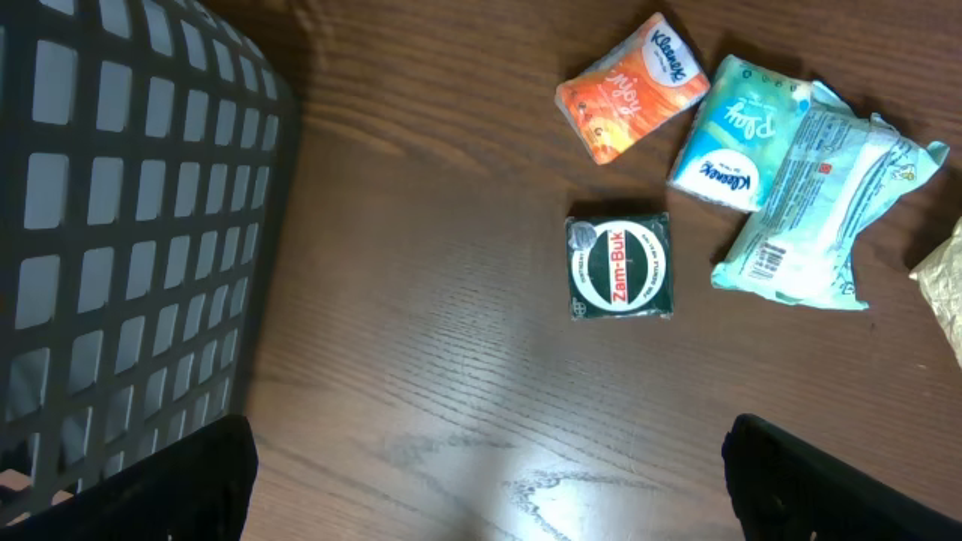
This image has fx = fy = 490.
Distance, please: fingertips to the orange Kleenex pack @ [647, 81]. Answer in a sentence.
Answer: Measured from the fingertips, the orange Kleenex pack @ [647, 81] is 9.5 in away.
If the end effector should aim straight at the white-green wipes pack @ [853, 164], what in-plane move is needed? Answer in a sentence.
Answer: The sideways and vertical offset from the gripper's axis to the white-green wipes pack @ [853, 164] is 7.6 in to the right and 0.4 in up.
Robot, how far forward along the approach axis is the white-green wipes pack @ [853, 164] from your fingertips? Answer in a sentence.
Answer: The along-axis distance from the fingertips to the white-green wipes pack @ [853, 164] works out to 7.2 in.
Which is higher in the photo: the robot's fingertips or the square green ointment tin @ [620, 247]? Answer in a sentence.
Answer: In the photo, the square green ointment tin @ [620, 247] appears higher than the robot's fingertips.
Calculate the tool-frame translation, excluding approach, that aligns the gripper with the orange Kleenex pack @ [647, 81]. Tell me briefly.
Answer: You'd move 3.5 in to the right and 1.9 in up.
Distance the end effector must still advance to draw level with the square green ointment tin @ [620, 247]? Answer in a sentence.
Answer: In the gripper's forward direction, the gap from the tips to the square green ointment tin measures 7.9 in.
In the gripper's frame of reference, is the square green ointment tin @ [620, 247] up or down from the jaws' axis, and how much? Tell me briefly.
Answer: Shift 1.8 in down.
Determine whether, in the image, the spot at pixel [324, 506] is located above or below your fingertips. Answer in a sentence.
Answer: The spot at pixel [324, 506] appears below the fingertips in the image.
